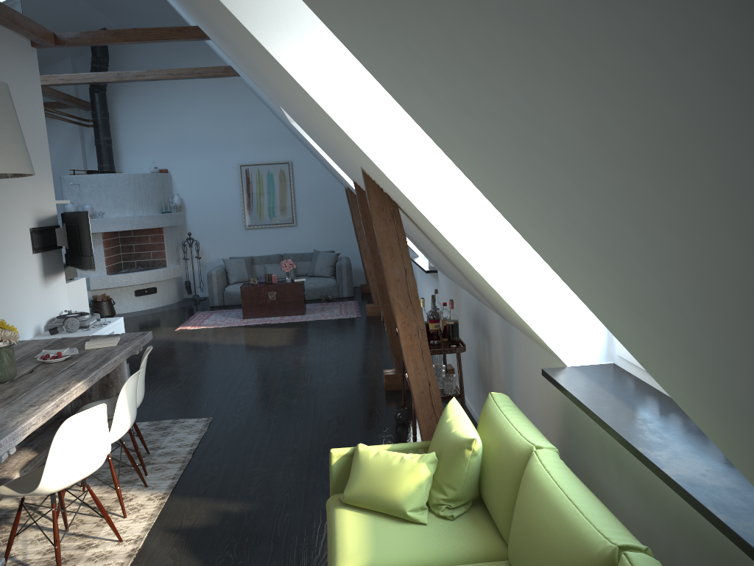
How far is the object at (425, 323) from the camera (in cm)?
438.9
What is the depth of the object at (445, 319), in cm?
443.8
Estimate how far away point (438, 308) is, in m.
4.598
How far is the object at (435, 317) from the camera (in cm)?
433.0
